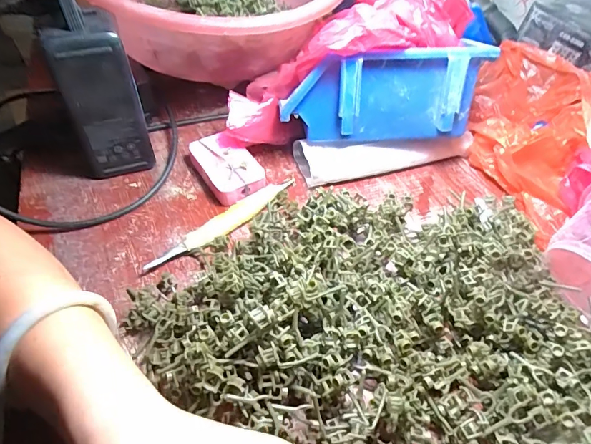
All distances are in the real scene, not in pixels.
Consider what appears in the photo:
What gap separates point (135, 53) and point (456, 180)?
31.7cm

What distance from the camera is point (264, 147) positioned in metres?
0.398

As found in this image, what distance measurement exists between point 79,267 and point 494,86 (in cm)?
44.8

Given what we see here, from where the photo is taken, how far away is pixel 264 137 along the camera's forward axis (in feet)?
1.267

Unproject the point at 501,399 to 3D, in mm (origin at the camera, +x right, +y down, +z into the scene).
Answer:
(125, 108, 252)

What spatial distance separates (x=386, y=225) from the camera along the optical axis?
0.341 meters

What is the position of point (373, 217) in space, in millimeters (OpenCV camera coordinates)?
(63, -4, 335)

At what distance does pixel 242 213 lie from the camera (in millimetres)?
350

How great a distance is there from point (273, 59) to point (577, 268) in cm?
31.8

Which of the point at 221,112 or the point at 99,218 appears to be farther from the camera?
the point at 221,112

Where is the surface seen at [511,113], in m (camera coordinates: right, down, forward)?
(0.239, -0.120, 0.458)

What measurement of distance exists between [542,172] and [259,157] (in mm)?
266

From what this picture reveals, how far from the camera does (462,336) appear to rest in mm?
293

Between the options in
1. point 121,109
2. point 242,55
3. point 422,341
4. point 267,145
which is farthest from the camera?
point 267,145

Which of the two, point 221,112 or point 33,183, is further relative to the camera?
point 221,112

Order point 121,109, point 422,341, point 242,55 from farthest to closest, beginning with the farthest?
point 242,55
point 121,109
point 422,341

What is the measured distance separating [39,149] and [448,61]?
1.203ft

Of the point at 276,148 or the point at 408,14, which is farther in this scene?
the point at 276,148

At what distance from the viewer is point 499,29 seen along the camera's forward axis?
0.527m

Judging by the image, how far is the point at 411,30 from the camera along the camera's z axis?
0.334 metres

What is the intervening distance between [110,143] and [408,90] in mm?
255

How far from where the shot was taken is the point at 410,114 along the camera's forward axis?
370 millimetres

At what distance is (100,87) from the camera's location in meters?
0.302
